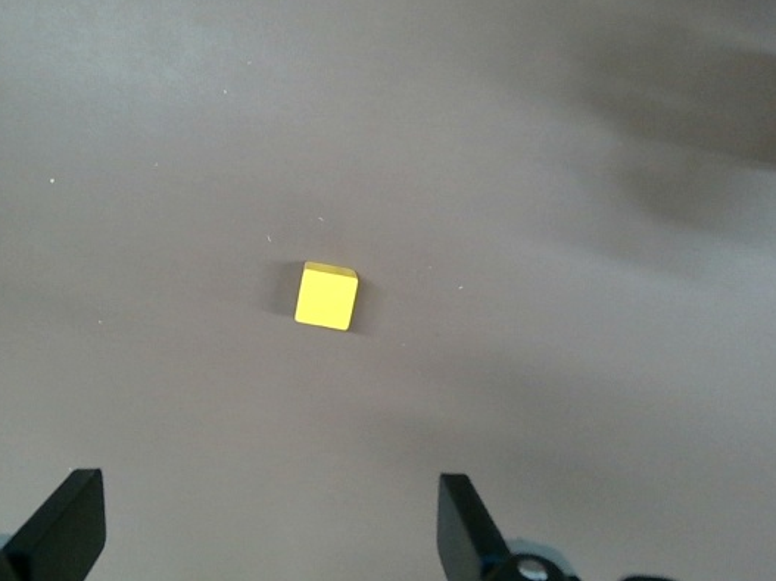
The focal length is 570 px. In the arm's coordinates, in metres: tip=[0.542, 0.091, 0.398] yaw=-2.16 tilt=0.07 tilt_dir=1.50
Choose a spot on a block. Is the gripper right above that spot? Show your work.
Block: pixel (327, 297)
Where the gripper would land: (321, 287)
Gap right in the picture: about 0.006 m
Gap up in the picture: about -0.008 m
Picture right, in the arm's axes = (cos(yaw), sin(yaw)) = (cos(-2.16), sin(-2.16)) = (-0.556, -0.831)
Picture up, in the arm's axes = (-sin(yaw), cos(yaw)) = (0.831, -0.556)
Move = gap right * picture right + gap up * picture up = 0.006 * (-0.556, -0.831) + (-0.008) * (0.831, -0.556) = (-0.010, -0.001) m
Goal = tip + move = (0.542, 0.091) + (-0.010, -0.001) = (0.532, 0.090) m
Distance to move = sqrt((-0.010)^2 + (-0.001)^2) = 0.010 m
Lined up (within 0.02 m)? 0.010 < 0.02, so yes
